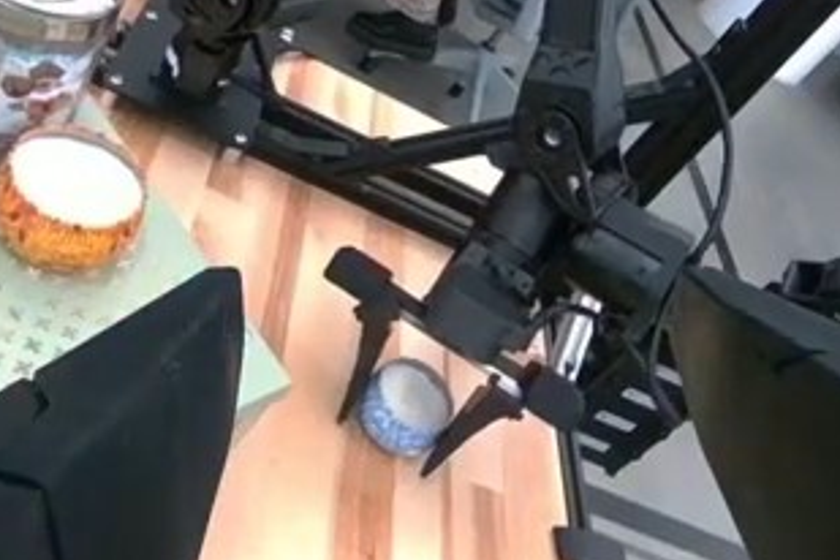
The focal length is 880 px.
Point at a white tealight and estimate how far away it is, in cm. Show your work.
Location: (80, 183)
Edges: (12, 161), (138, 203)
Apparent size = √((138 - 12)² + (203 - 161)²) = 133 px
True size ≈ 5.5 cm
Distance from the camera = focal length × true size / apparent size = 880 × 5.5 / 133 = 36.4 cm
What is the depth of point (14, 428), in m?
0.07
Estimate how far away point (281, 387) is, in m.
0.41
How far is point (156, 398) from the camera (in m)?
0.08
